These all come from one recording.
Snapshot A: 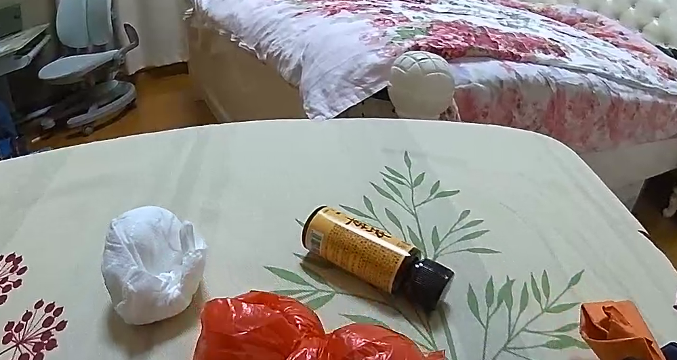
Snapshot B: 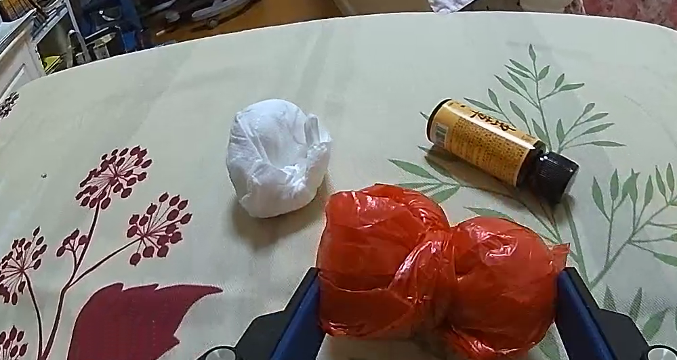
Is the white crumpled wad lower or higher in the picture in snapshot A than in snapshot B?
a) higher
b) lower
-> b
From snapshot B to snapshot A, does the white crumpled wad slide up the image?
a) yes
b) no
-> b
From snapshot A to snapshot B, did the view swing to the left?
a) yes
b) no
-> a
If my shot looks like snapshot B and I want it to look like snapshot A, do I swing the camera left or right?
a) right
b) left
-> a
